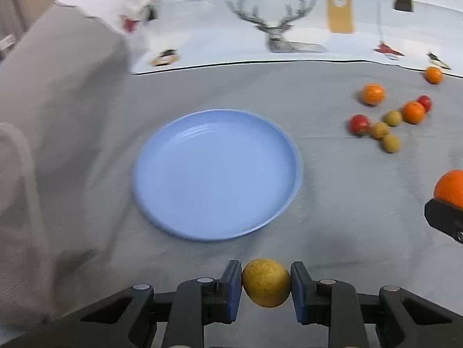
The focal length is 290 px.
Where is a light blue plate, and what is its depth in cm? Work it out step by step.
Position in the image: (215, 174)
Endpoints: (133, 179), (302, 170)
Span in pixels = sqrt((302 - 133)**2 + (179 - 170)**2) = 169 px
Real span ~ 19.9 cm
Depth = focal length * real span / span in pixels = 290 * 19.9 / 169 = 34.1 cm
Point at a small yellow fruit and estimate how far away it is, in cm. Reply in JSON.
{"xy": [266, 281], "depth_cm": 13.1}
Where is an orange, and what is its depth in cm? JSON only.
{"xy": [456, 187], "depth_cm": 16.6}
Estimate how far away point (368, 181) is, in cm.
36.3
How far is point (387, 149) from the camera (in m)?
0.387
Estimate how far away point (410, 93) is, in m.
0.477
